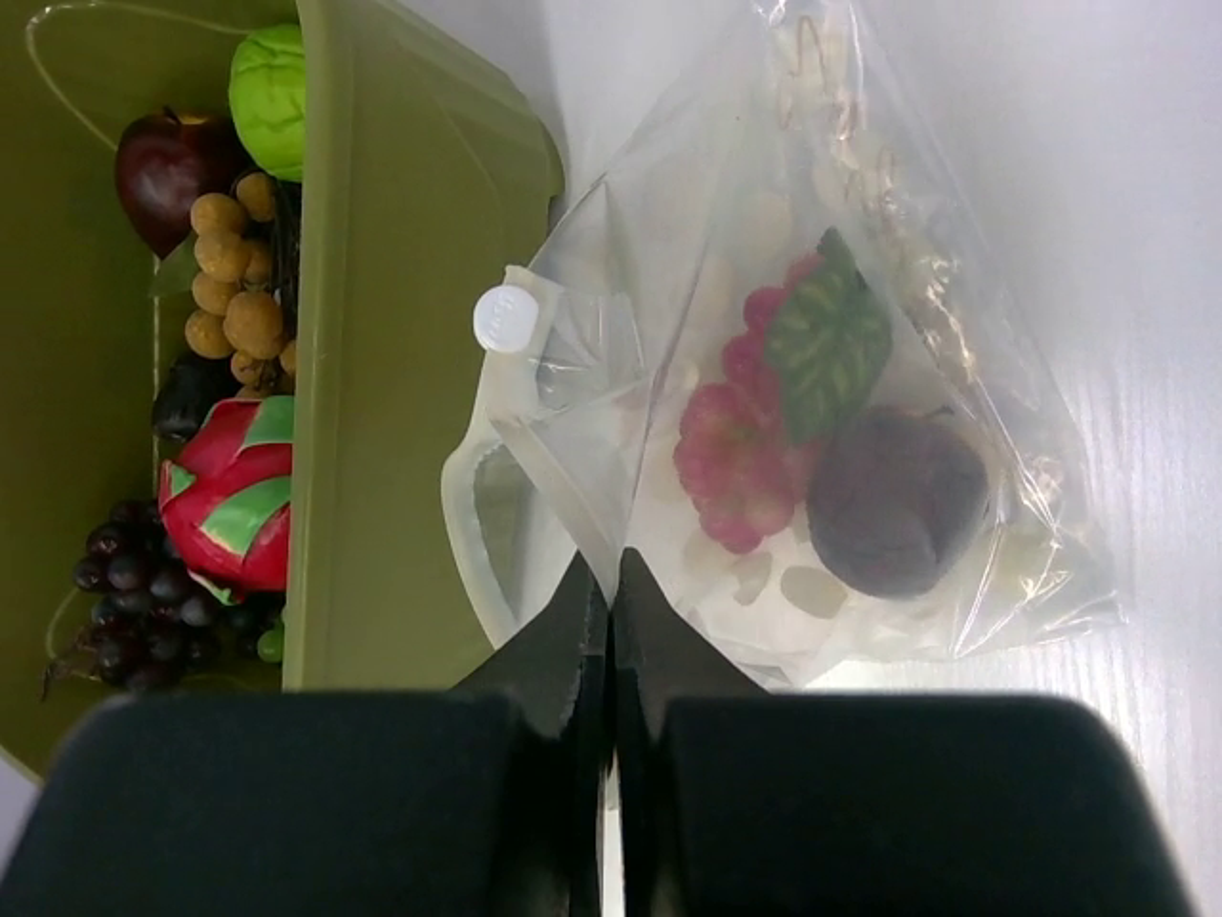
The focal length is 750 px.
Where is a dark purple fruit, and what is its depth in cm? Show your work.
Location: (898, 501)
Opposite edges: (853, 587), (936, 420)
Apparent size = √((936 - 853)² + (587 - 420)²) = 186 px
Actual size ≈ 7.2 cm
Distance from the camera = focal length × actual size / apparent size = 750 × 7.2 / 186 = 29.0 cm
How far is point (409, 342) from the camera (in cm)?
26.9
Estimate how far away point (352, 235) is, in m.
0.23
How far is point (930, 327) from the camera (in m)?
0.29
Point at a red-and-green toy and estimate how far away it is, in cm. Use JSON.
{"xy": [222, 497], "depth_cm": 32.7}
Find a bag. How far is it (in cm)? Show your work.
Location: (774, 383)
Opposite edges: (661, 100), (814, 676)
Apparent size = √((814 - 661)² + (676 - 100)²) = 596 px
Actual size ≈ 26.2 cm
Distance from the camera = focal length × actual size / apparent size = 750 × 26.2 / 596 = 33.0 cm
